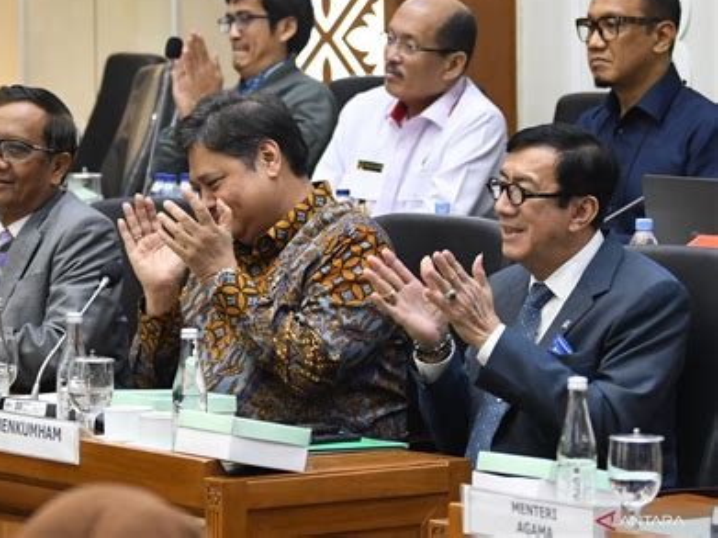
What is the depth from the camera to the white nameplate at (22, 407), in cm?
584.7
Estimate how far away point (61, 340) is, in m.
6.574
